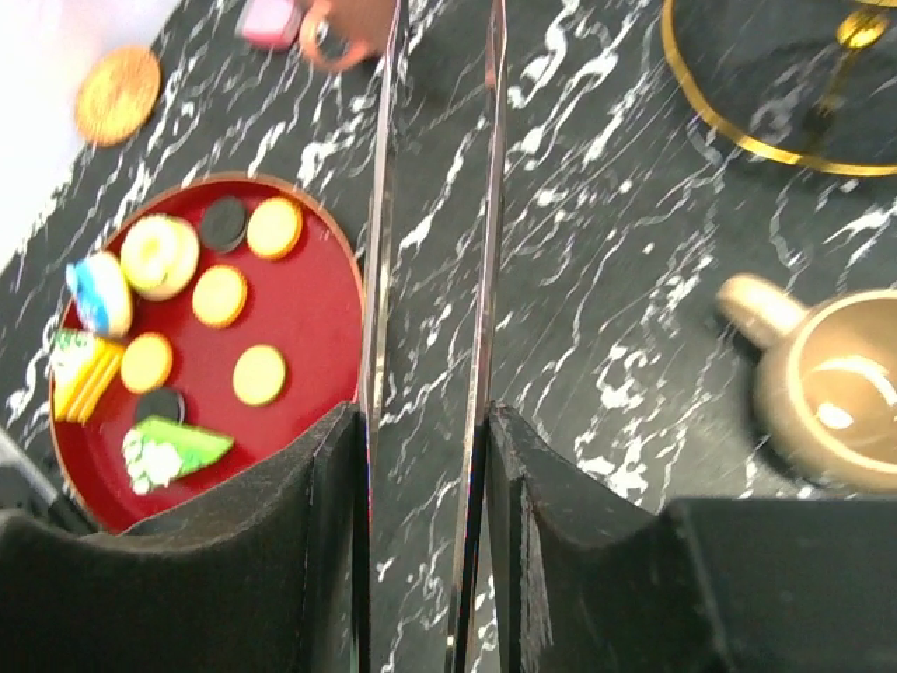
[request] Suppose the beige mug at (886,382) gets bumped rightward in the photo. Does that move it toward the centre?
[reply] no
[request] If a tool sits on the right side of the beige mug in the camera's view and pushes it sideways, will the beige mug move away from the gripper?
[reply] no
